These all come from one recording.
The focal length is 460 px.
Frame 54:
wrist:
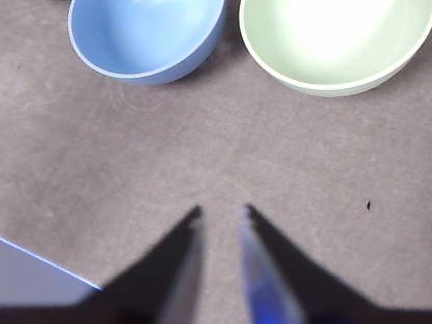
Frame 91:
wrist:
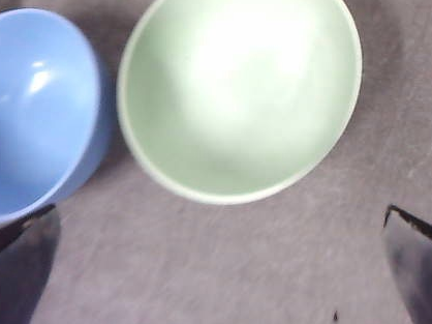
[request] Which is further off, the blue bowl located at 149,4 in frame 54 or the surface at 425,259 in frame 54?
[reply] the blue bowl located at 149,4 in frame 54
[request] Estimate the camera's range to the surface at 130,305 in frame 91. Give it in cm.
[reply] 31.0 centimeters
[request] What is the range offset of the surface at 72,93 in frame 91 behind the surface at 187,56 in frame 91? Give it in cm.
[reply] 4.6 centimeters
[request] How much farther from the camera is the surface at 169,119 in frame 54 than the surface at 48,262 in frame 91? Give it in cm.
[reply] 27.5 centimeters
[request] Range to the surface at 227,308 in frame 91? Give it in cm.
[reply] 28.8 centimeters
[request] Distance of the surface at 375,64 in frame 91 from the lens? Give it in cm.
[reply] 27.7 centimeters
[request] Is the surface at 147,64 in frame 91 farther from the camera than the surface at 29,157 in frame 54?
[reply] no
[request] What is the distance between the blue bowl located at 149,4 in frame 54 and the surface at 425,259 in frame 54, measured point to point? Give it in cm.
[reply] 31.2 centimeters
